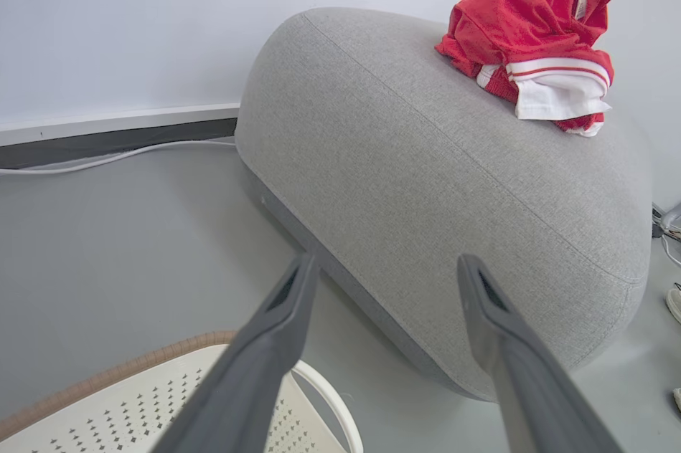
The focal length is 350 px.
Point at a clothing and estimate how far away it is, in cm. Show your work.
Pixel: (527, 41)
Endpoints: (457, 69), (613, 69)
Span in the image = 613 − 457 = 156 px
Actual span ≈ 17.6 cm
Depth = focal length × actual span / span in the image = 350 × 17.6 / 156 = 39.5 cm
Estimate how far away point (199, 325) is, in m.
0.45
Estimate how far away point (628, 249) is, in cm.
35.6
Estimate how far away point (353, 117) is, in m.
0.39
